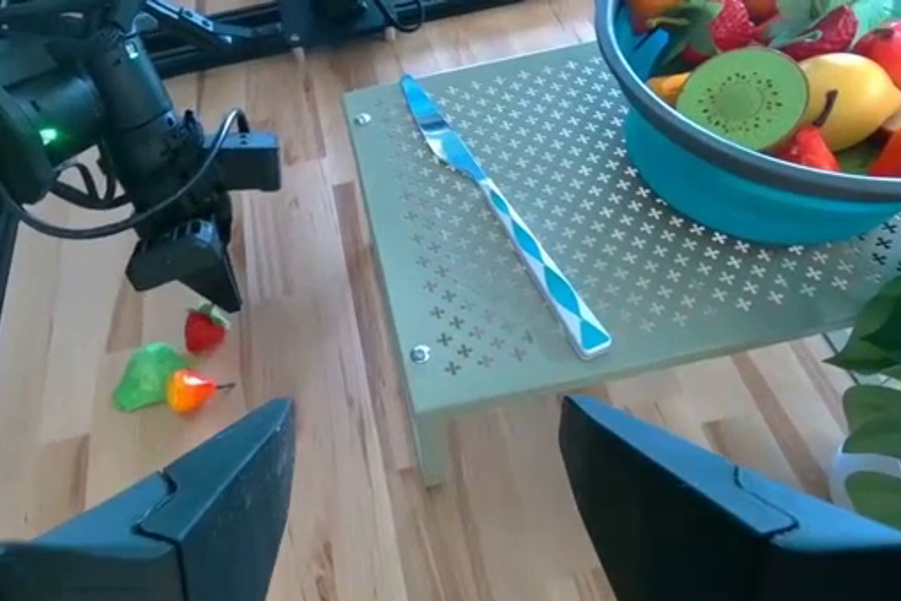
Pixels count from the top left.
Is the x-value of the plant larger than that of the small red toy strawberry located at [205, 327] in the image? Format: JSON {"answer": "yes"}
Suppose the left side of the image were blacked out. Would the plant be hidden? Format: JSON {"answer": "no"}
